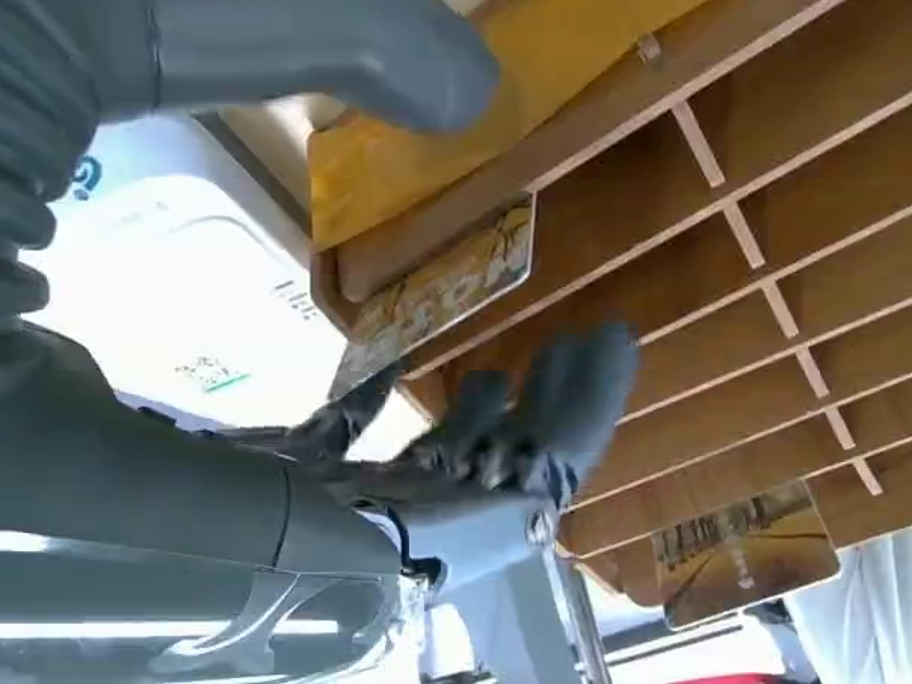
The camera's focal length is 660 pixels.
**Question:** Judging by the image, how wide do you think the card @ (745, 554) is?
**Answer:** Approx. 3.0 cm.

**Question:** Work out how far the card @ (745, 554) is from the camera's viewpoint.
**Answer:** Approx. 19.4 cm.

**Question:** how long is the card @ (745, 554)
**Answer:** Approx. 5.1 cm.

